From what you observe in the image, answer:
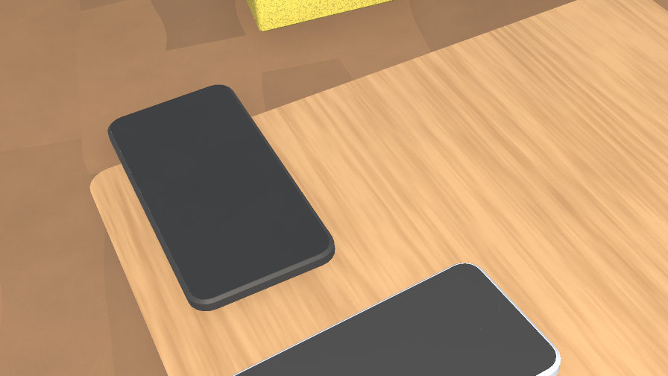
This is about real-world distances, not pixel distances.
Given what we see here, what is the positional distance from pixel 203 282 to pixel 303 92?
159 millimetres

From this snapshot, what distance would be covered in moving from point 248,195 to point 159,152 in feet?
0.213

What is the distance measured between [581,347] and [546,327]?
0.69 inches

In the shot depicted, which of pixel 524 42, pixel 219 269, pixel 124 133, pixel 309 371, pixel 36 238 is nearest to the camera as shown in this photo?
pixel 309 371

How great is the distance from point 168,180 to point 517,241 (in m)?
0.185

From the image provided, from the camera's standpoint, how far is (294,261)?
46.4 centimetres

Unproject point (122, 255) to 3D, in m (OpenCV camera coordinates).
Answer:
(-0.106, 0.034, 0.489)

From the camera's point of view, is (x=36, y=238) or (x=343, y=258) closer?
(x=343, y=258)

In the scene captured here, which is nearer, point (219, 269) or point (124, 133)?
point (219, 269)

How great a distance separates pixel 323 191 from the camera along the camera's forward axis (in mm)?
510

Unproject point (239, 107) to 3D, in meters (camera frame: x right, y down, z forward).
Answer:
(-0.054, -0.046, 0.555)

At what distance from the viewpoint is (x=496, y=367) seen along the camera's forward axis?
41.0 centimetres

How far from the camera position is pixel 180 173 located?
518 millimetres

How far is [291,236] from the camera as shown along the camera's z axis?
1.564ft

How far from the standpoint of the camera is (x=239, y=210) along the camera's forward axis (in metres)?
0.493

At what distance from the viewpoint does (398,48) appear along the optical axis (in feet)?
1.966

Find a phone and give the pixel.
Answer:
(218, 198)

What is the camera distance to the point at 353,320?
1.428 ft
